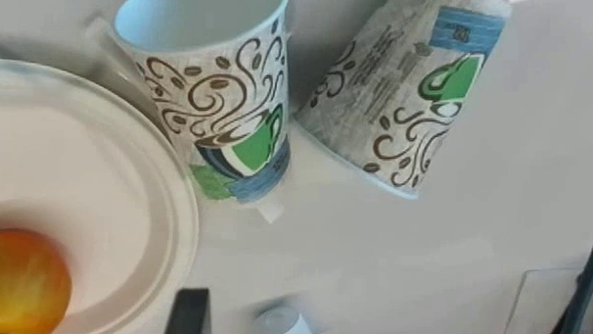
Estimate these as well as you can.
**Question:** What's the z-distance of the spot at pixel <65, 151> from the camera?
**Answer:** 43 centimeters or so.

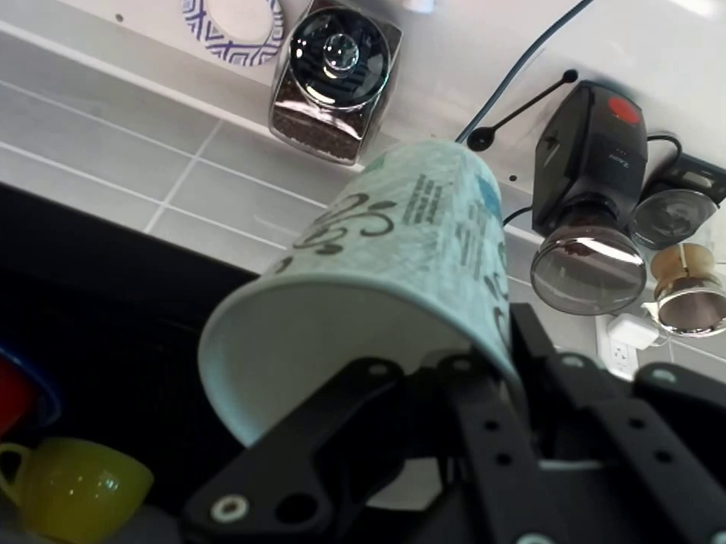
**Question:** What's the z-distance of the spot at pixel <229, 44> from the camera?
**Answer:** 89 centimeters or so.

